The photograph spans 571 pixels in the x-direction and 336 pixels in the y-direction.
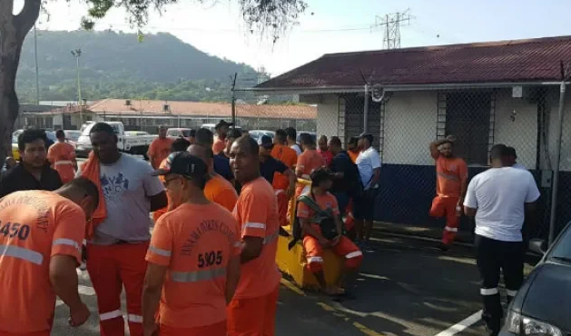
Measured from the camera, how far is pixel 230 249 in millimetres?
3260

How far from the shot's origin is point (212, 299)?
313 centimetres

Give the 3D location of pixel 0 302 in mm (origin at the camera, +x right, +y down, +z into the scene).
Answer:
(-1399, 661, 2717)

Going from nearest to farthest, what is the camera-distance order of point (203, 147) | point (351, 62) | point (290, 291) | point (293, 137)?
point (203, 147) → point (290, 291) → point (293, 137) → point (351, 62)

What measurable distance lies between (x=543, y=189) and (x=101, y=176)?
7848 millimetres

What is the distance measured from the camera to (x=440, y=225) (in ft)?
36.7

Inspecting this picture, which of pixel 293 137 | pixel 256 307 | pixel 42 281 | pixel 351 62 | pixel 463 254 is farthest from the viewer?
pixel 351 62

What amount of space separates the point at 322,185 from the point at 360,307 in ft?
4.93

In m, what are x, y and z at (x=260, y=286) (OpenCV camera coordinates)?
(-0.16, 0.79, 3.80)

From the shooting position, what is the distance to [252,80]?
1435 centimetres

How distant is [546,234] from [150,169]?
24.0ft

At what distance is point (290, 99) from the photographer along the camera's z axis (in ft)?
45.7

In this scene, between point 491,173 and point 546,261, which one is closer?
point 546,261

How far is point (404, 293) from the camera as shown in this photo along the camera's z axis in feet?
23.7

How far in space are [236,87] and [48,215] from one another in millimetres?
9508

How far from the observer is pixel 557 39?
39.7 feet

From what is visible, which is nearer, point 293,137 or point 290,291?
point 290,291

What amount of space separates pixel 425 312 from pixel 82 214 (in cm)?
467

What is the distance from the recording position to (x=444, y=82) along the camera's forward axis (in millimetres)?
10748

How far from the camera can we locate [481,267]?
5.78 m

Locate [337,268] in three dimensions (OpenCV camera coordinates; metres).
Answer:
(0.64, 1.23, 7.04)

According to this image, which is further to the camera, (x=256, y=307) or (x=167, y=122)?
(x=167, y=122)

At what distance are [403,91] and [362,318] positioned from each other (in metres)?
6.81
